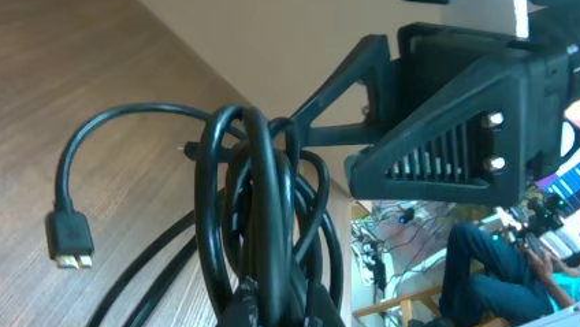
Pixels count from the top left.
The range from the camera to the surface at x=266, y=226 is 9.4 centimetres.
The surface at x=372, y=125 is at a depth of 26.1 centimetres.
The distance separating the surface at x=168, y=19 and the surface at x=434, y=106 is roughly 77.0 centimetres.
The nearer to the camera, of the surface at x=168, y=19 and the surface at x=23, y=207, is the surface at x=23, y=207.
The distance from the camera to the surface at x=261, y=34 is 84.2 centimetres.
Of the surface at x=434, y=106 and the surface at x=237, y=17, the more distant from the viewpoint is the surface at x=237, y=17.
